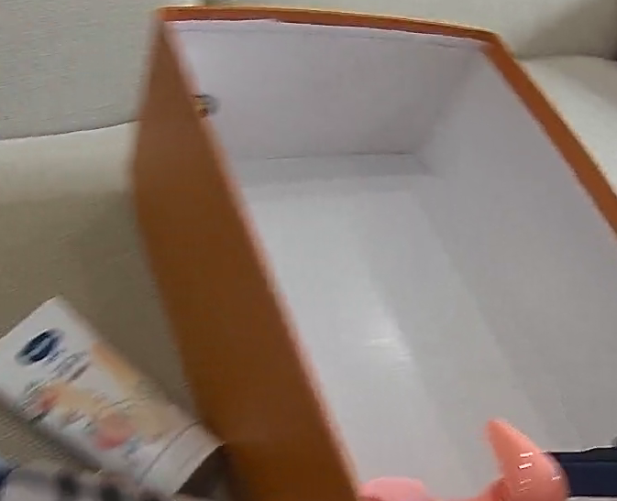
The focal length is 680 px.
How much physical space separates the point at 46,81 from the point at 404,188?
257 millimetres

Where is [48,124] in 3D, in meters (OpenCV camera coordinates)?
(-0.179, -0.092, 0.447)

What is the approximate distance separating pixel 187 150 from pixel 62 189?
13.1 centimetres

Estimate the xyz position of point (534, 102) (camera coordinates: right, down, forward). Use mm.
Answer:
(140, -96, 405)

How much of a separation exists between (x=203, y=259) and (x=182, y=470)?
9.0cm

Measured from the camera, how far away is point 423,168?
1.607 feet

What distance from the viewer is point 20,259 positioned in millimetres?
347

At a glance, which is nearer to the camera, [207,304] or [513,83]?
[207,304]

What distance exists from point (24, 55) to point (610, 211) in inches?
14.84

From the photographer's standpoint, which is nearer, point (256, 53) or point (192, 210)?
point (192, 210)

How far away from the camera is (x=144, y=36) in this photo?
465 mm

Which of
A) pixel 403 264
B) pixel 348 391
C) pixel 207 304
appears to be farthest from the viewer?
pixel 403 264

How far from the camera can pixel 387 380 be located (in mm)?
362

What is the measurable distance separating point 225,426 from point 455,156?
279mm

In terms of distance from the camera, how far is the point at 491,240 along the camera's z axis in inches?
17.91

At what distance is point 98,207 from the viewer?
1.271 ft

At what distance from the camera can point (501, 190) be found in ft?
1.457

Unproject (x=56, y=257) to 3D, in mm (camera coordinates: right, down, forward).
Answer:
(-137, 1, 355)

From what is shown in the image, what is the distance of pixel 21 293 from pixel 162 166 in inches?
3.89

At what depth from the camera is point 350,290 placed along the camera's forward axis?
0.396 metres

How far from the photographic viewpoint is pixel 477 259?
0.445 metres

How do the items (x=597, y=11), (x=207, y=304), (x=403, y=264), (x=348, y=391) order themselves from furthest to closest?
(x=597, y=11)
(x=403, y=264)
(x=348, y=391)
(x=207, y=304)
